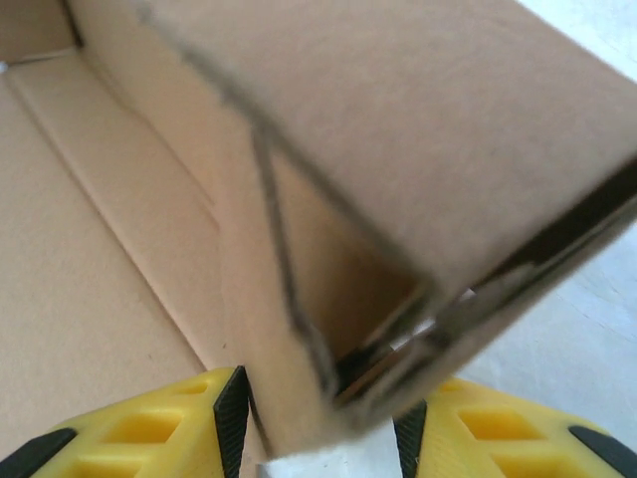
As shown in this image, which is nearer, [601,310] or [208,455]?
[208,455]

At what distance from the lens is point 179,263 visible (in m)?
0.20

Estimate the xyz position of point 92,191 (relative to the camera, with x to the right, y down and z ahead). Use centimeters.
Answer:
(-12.0, -2.6, 21.0)

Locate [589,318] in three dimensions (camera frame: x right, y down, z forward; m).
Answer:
(0.139, 0.039, 0.195)

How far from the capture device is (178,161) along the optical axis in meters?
0.22

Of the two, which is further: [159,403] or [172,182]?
[172,182]

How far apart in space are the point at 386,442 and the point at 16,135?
0.26m

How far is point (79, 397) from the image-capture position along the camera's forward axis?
17.2 centimetres

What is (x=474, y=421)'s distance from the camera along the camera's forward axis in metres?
0.07

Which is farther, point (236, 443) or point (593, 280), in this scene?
point (593, 280)

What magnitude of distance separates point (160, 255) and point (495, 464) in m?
0.18

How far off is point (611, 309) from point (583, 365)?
36mm

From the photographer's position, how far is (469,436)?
60mm

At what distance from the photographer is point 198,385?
0.259ft

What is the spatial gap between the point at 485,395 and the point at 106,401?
0.539 feet

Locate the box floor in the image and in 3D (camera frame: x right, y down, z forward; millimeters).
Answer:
[90,259], at (-113, 10, 196)

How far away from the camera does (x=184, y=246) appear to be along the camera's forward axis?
7.81 inches

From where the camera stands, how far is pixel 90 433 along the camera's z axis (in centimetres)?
6.2
